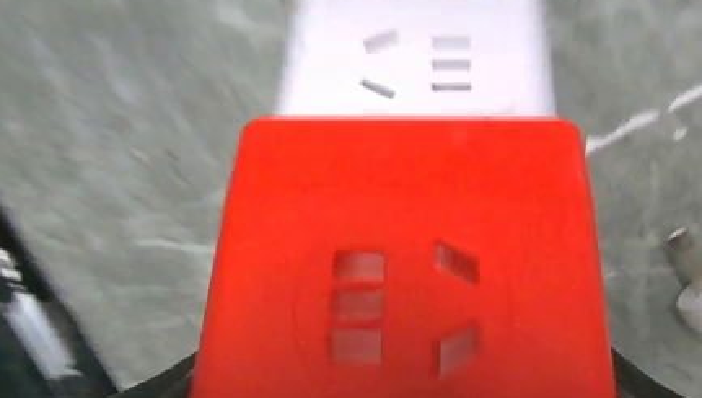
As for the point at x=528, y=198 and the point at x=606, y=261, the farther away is the point at x=606, y=261.
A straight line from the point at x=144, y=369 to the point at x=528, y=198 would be 17.0 cm long.
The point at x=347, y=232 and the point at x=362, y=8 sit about 5.9 cm from each other.
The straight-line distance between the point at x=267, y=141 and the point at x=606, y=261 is 12.9 cm.
